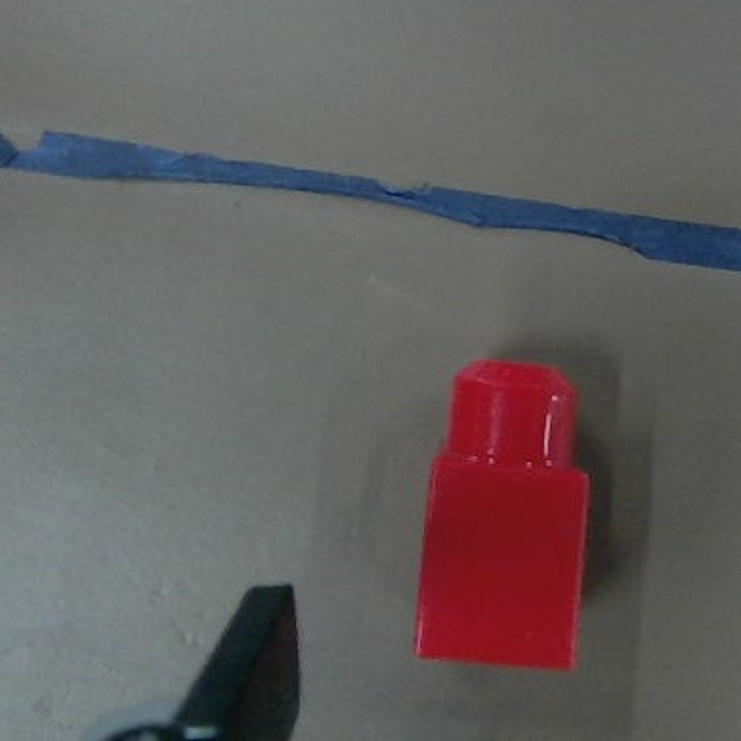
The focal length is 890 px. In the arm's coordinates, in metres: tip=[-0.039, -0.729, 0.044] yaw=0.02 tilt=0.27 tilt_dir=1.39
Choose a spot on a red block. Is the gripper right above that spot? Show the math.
Red block: pixel (499, 598)
Going straight down, the gripper lands at: (556, 592)
Gap right in the picture: about -0.011 m
Gap up in the picture: about -0.001 m
Picture right, in the arm's axes = (cos(yaw), sin(yaw)) = (cos(0.02), sin(0.02)) = (1.000, 0.020)
Picture up, in the arm's axes = (-sin(yaw), cos(yaw)) = (-0.020, 1.000)
Move = gap right * picture right + gap up * picture up = -0.011 * (1.000, 0.020) + (-0.001) * (-0.020, 1.000) = (-0.011, -0.001) m
New position = tip + move = (-0.039, -0.729) + (-0.011, -0.001) = (-0.050, -0.730) m
Distance to move = sqrt((-0.011)^2 + (-0.001)^2) = 0.011 m
Lined up (within 0.02 m)? 0.011 < 0.02, so yes
